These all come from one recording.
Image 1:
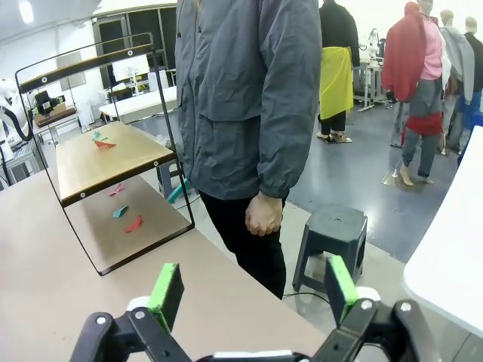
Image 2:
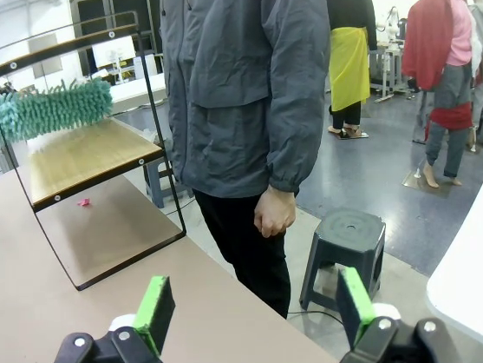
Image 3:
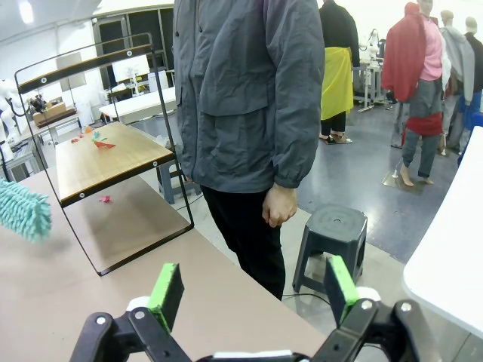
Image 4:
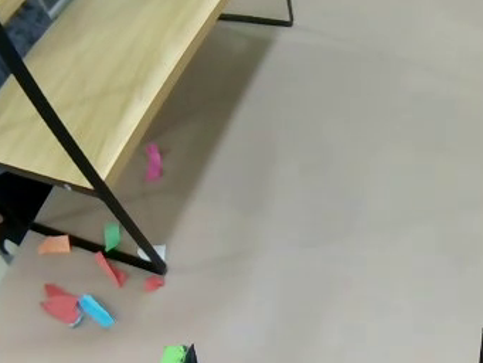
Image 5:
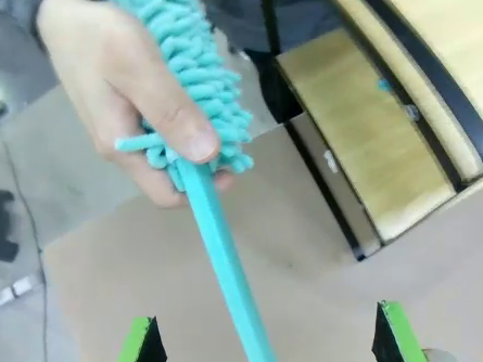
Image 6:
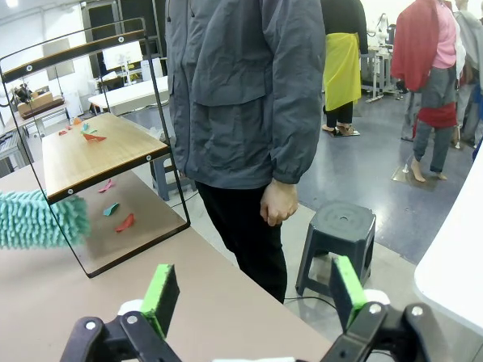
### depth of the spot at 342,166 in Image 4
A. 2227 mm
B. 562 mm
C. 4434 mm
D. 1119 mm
B.

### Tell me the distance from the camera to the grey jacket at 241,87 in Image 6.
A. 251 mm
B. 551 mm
B.

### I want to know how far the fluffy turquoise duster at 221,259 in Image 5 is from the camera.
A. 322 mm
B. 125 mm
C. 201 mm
C.

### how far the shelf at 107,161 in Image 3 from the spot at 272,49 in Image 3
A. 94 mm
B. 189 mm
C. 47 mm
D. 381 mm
D.

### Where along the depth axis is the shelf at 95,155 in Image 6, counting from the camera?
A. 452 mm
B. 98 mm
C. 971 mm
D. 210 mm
A.

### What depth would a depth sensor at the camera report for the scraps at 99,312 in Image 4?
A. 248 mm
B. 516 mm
B.

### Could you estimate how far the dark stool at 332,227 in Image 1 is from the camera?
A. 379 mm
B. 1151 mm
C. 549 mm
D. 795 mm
B.

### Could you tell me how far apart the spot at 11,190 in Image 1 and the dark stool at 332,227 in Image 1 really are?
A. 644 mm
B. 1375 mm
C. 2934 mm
B.

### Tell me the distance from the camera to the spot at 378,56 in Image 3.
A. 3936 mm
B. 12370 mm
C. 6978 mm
A.

